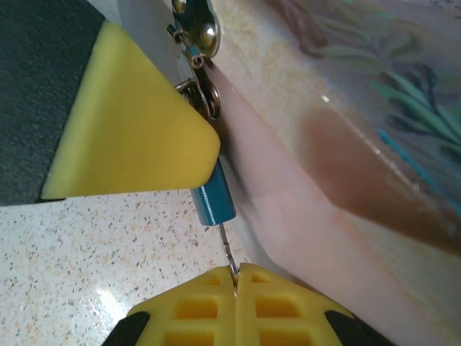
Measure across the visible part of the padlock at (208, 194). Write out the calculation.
Actual size ~ 1.1 cm
Edges: (193, 200), (228, 189)
Apparent size = sqrt((228 - 193)**2 + (200 - 189)**2) = 37 px
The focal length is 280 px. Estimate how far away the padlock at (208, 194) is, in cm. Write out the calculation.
Depth = focal length * actual size / apparent size = 280 * 1.1 / 37 = 8.3 cm
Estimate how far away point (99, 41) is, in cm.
4.8
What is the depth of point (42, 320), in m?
0.189
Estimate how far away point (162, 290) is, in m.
0.179
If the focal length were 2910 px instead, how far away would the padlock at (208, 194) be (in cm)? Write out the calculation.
Depth = focal length * actual size / apparent size = 2910 * 1.1 / 37 = 86.5 cm
